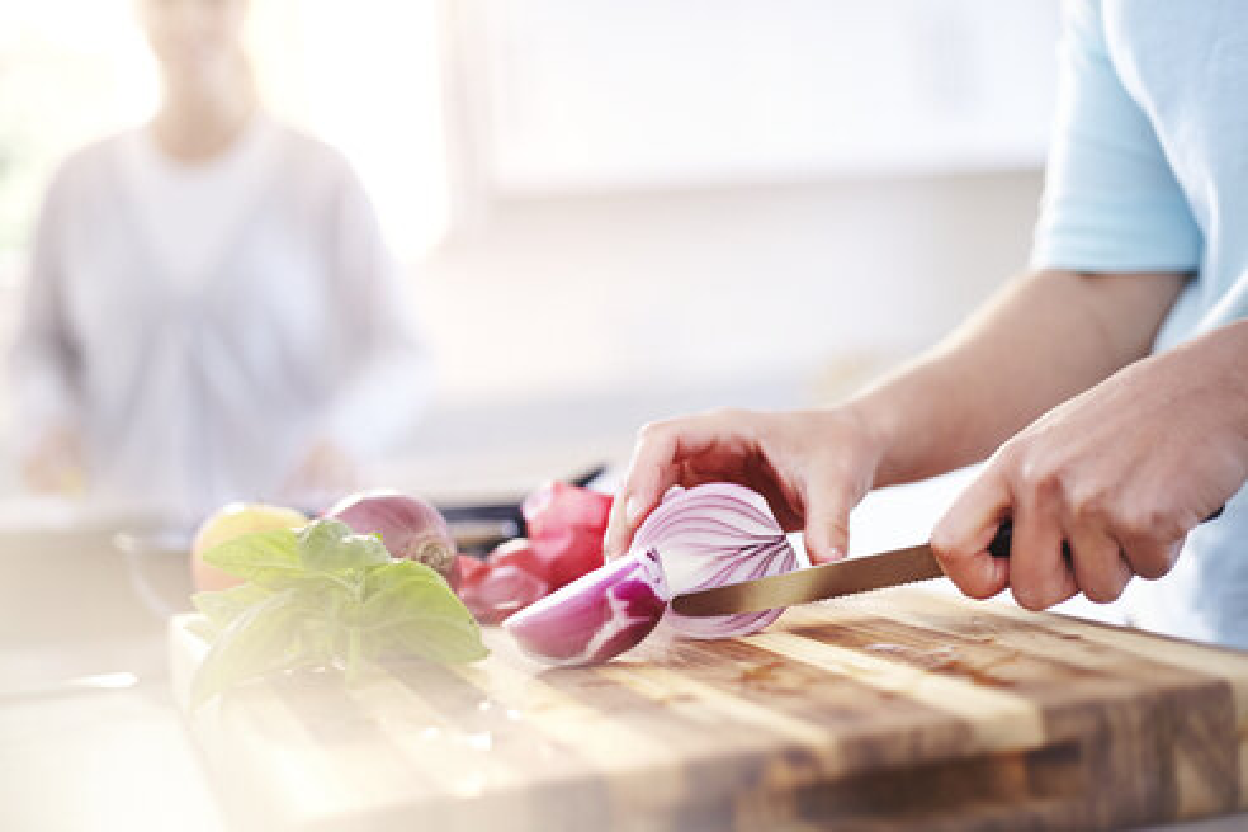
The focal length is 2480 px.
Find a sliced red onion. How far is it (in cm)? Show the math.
Location: (594, 612)
Edge pixels: (521, 648), (663, 582)
Size in pixels = √((663 − 521)² + (648 − 582)²) = 157 px
True size ≈ 7.3 cm
Distance from the camera = focal length × true size ÷ size in pixels = 2480 × 7.3 ÷ 157 = 115.3 cm
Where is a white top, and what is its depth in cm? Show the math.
Location: (211, 320)
Edge pixels: (24, 320), (414, 331)
Size in pixels = √((414 − 24)² + (331 − 320)²) = 390 px
True size ≈ 42.9 cm
Distance from the camera = focal length × true size ÷ size in pixels = 2480 × 42.9 ÷ 390 = 272.8 cm
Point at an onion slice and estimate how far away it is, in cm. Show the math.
Location: (716, 551)
Edge pixels: (691, 488), (749, 632)
Size in pixels = √((749 − 691)² + (632 − 488)²) = 155 px
True size ≈ 7.8 cm
Distance from the camera = focal length × true size ÷ size in pixels = 2480 × 7.8 ÷ 155 = 124.8 cm
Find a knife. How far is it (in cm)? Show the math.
Location: (835, 577)
Edge pixels: (673, 607), (1221, 511)
Size in pixels = √((1221 − 673)² + (607 − 511)²) = 556 px
True size ≈ 26.4 cm
Distance from the camera = focal length × true size ÷ size in pixels = 2480 × 26.4 ÷ 556 = 117.8 cm
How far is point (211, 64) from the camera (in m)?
2.654
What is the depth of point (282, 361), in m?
2.764
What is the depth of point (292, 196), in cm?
273.7
